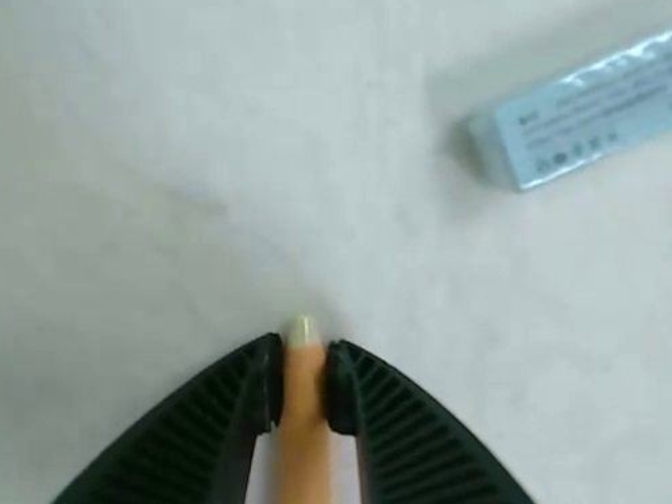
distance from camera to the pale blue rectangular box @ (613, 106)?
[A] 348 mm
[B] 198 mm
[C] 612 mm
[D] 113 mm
[D]
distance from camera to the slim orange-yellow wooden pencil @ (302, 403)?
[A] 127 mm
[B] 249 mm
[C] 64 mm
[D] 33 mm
[A]
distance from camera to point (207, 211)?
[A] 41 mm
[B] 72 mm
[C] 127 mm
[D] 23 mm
[C]
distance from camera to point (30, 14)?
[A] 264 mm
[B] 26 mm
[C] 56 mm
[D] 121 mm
[D]
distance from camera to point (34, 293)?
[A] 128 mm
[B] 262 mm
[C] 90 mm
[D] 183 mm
[A]
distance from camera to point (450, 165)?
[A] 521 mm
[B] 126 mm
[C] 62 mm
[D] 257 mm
[B]
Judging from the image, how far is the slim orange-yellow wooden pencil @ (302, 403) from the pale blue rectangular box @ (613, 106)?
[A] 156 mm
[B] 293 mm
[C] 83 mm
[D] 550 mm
[C]
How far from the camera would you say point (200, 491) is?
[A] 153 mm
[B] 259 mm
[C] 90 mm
[C]
